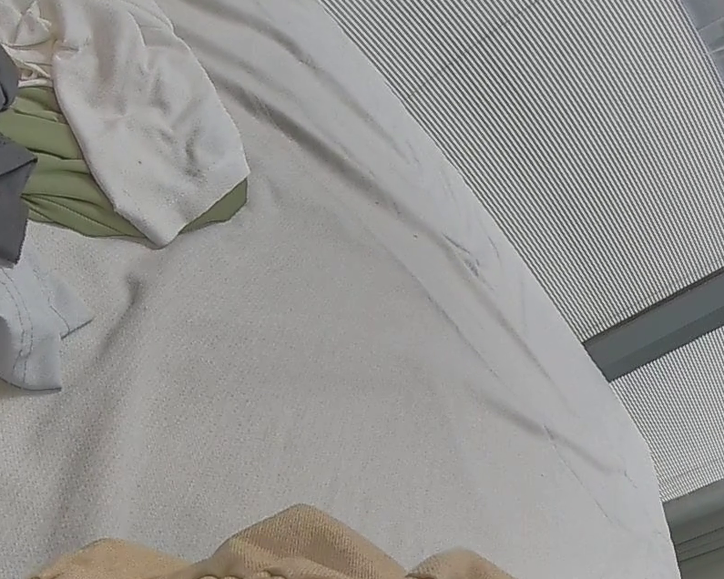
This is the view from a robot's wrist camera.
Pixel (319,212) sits 45.3 centimetres from the camera.
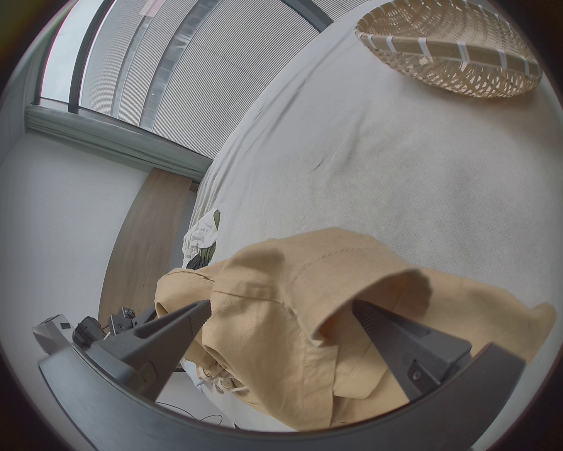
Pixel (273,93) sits 51.3 centimetres from the camera.
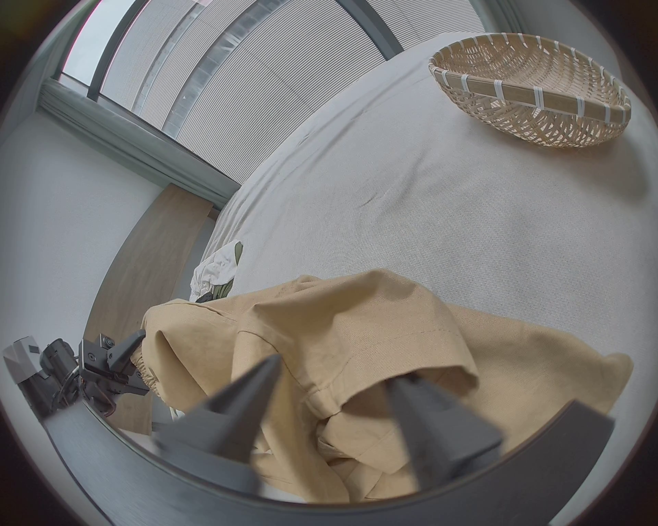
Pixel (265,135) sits 96.8 centimetres from the camera.
